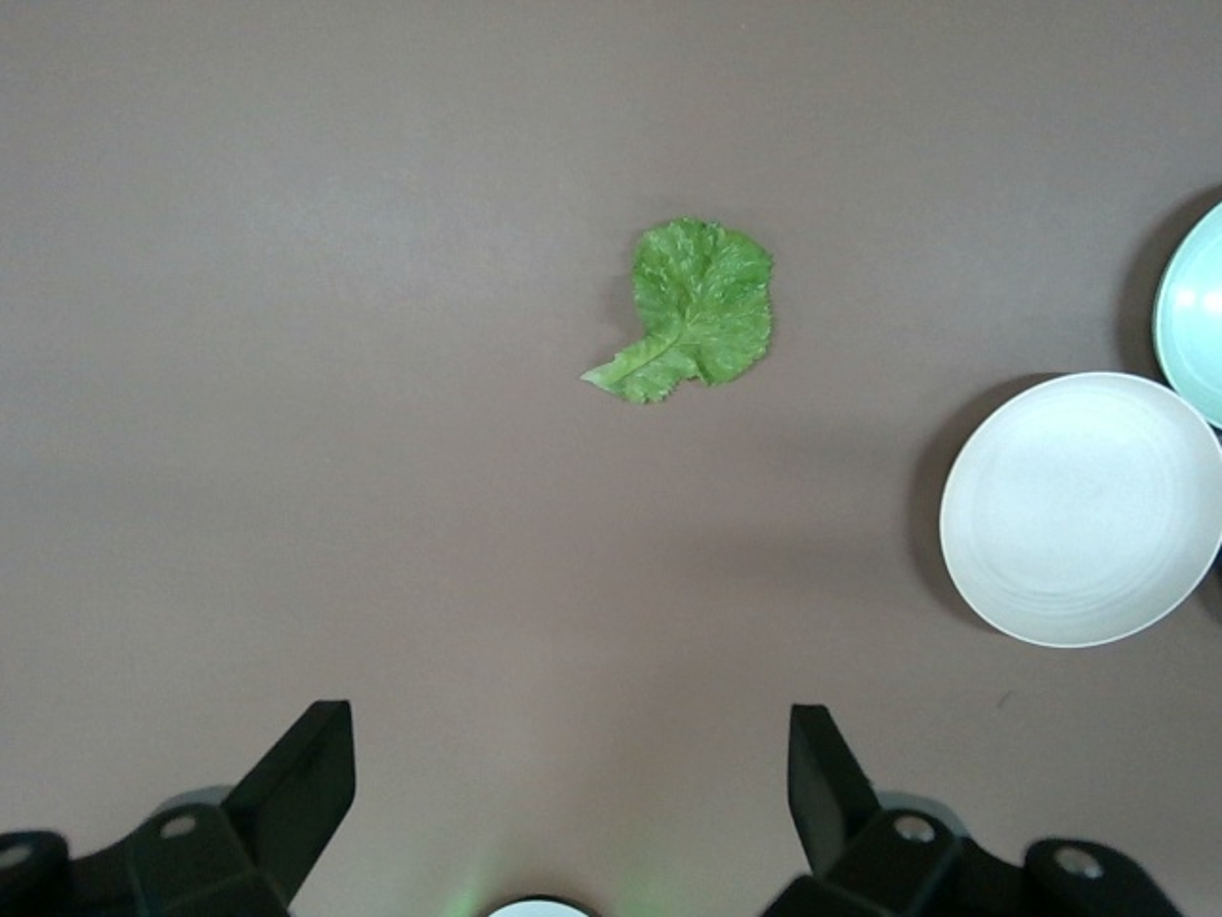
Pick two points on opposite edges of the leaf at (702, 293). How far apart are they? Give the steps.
Actual size ≈ 14.2 cm
Edges: (658, 399), (730, 230)
Size in the image = √((730 − 658)² + (399 − 230)²) = 184 px
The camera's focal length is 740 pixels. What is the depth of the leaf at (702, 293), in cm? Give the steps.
Depth = focal length × actual size / size in the image = 740 × 14.2 / 184 = 57.1 cm
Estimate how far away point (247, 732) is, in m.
0.670
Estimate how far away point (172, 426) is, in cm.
61.9
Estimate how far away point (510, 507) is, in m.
0.624
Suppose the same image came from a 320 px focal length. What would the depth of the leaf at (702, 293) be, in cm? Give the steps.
Depth = focal length × actual size / size in the image = 320 × 14.2 / 184 = 24.7 cm
